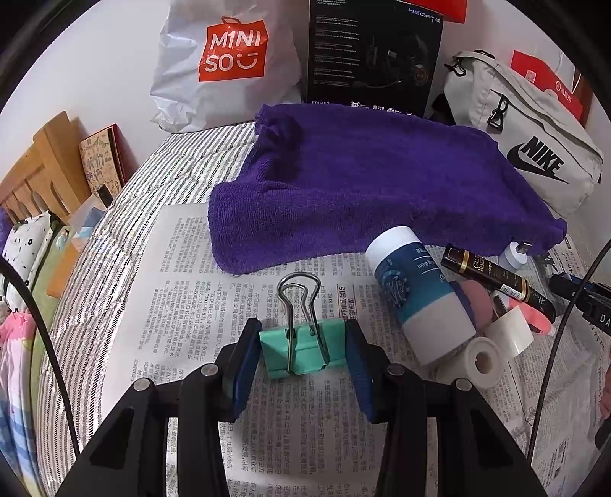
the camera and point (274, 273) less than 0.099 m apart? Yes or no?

No.

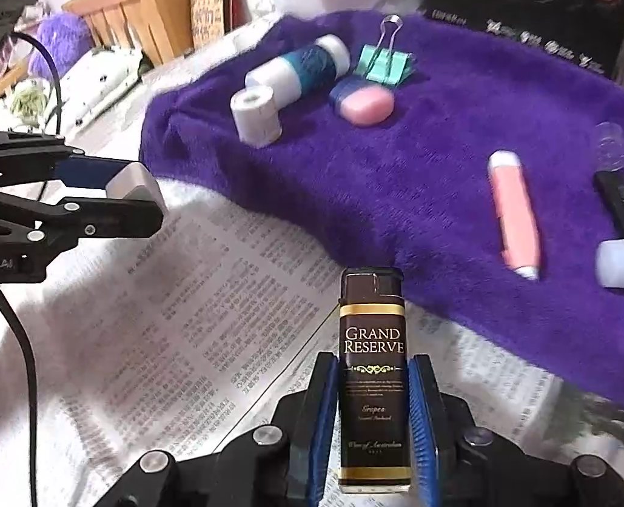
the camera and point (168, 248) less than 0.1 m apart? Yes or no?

No.

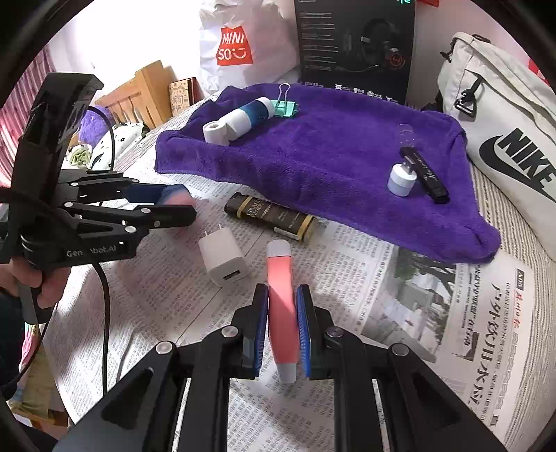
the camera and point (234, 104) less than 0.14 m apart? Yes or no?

No.

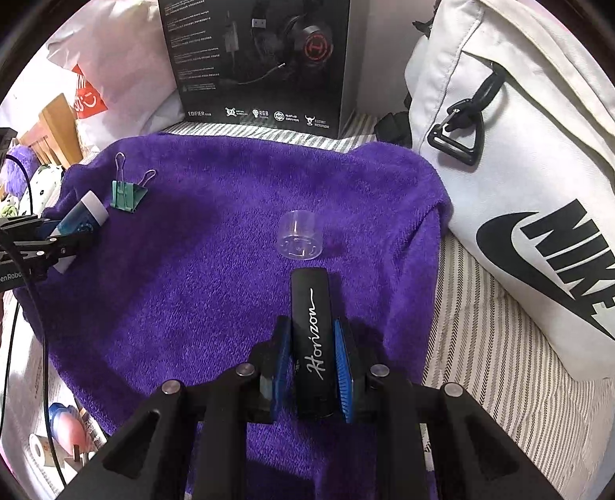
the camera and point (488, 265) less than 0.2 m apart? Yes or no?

Yes.

